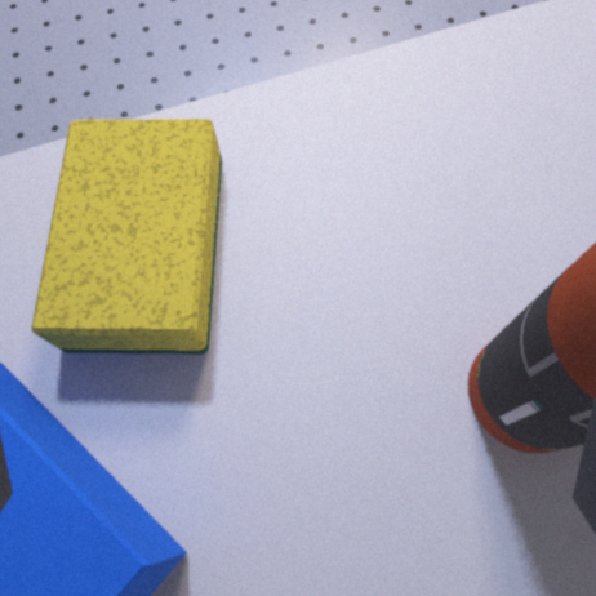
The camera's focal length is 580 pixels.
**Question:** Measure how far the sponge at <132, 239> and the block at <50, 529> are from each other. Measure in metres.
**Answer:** About 0.103 metres.

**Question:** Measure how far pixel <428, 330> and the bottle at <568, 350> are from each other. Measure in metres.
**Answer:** About 0.096 metres.

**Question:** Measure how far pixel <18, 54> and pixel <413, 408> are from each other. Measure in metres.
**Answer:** About 0.258 metres.

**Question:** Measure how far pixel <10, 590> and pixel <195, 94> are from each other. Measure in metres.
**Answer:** About 0.217 metres.

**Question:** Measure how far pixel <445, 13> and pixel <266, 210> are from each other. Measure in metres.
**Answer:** About 0.143 metres.

